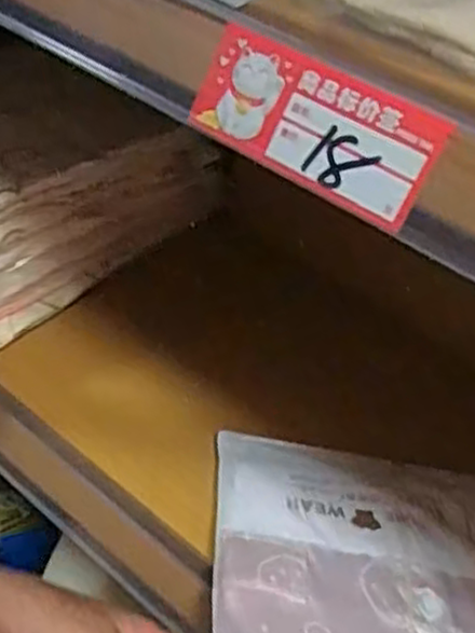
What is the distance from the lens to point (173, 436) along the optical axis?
60.0 cm

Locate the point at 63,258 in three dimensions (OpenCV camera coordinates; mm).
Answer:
(-140, -47, 632)

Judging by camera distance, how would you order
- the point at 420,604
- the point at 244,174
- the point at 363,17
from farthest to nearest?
the point at 244,174 > the point at 420,604 > the point at 363,17

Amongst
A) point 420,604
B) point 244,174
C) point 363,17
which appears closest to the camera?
point 363,17

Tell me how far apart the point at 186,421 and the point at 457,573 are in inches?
8.52

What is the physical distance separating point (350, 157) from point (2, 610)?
259 mm

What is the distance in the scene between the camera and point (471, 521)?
1.826ft

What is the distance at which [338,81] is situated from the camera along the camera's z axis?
265 millimetres

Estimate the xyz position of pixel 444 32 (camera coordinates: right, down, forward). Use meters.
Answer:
(0.065, -0.090, 0.260)

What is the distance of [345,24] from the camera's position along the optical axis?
0.893 feet

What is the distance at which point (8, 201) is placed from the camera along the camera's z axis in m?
0.558

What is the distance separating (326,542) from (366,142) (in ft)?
1.051

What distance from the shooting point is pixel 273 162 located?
0.278 m

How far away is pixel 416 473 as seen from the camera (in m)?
0.575

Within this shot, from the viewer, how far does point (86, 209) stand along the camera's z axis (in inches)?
24.92

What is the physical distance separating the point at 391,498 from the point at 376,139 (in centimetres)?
34.6

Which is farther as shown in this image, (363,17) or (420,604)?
(420,604)

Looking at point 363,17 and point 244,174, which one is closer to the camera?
point 363,17

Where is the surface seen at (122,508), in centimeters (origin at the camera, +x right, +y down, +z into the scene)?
(-7.8, 12.8, 53.3)

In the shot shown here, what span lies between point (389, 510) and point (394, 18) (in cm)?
36.3

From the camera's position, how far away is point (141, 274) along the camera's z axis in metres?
0.695

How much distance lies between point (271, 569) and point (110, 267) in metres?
0.299
